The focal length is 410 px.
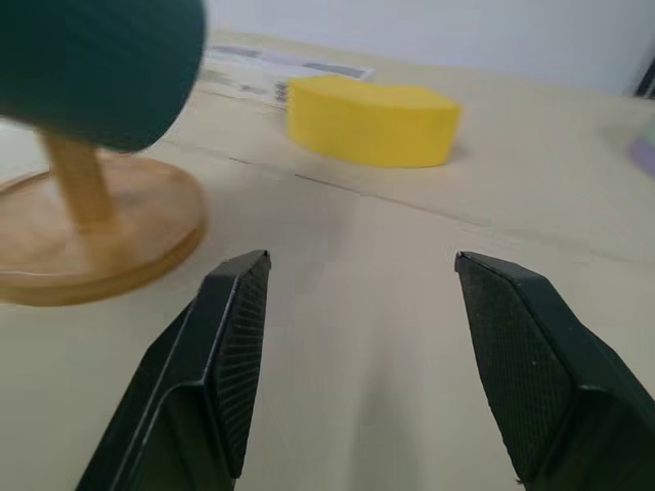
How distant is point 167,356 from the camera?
61mm

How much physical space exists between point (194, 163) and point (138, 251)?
5.07 inches

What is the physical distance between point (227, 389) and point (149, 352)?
0.014 meters

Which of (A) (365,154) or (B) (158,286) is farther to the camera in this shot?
(A) (365,154)

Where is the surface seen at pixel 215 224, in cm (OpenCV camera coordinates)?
(-6.5, -1.2, 24.6)

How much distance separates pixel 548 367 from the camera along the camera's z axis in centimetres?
6.1

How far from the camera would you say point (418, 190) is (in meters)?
0.299

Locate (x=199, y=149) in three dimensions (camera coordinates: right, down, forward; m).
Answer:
(-0.102, -0.079, 0.333)

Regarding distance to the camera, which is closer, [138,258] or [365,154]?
[138,258]

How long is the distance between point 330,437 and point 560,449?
93 mm

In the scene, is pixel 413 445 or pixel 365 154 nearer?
pixel 413 445

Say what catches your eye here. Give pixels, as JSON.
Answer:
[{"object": "mug", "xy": [97, 67]}]

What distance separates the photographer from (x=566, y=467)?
61 millimetres

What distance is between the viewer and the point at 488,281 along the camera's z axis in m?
0.083

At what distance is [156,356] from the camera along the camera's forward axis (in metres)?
0.062

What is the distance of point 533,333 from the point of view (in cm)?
6.5

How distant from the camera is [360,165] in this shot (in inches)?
12.82

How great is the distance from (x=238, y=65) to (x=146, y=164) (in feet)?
0.546
